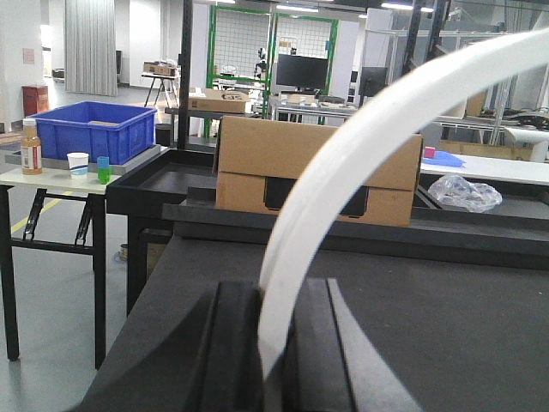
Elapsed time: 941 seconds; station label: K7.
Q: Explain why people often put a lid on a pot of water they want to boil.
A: A lid traps heat and steam, so the water boils faster.
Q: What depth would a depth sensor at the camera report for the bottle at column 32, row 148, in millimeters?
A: It's 1387 millimetres away.
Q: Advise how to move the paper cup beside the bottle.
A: Grip it gently around the sides and keep it upright so it doesn't crush or spill.
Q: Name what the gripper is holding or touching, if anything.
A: A curved white tube-like object.
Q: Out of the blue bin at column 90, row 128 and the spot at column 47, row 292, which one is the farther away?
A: The spot at column 47, row 292 is the more distant one.
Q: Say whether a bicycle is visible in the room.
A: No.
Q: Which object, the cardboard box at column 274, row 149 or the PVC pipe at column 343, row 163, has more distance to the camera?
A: I think the cardboard box.
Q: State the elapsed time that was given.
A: The elapsed time is 941 seconds.
